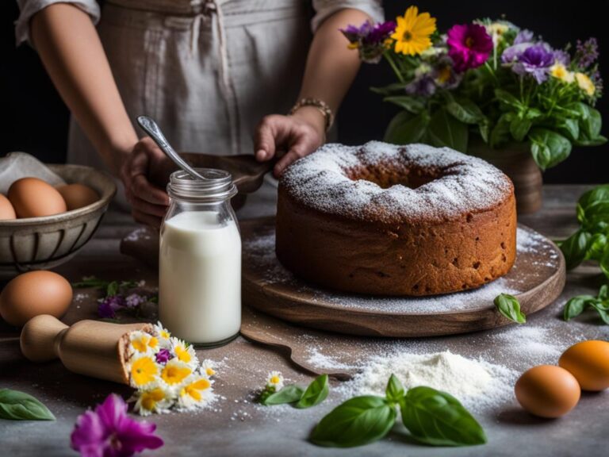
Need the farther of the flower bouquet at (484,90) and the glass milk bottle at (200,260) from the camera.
The flower bouquet.
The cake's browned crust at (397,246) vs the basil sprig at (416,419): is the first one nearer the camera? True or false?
False.
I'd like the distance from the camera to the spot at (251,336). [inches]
Roughly 41.3 inches.
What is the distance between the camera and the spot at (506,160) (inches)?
Roughly 51.8 inches.
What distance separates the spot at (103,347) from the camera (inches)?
Roughly 37.5 inches.
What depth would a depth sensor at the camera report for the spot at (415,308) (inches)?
Roughly 41.5 inches.
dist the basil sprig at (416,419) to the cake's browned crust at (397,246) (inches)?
Roughly 7.8 inches.
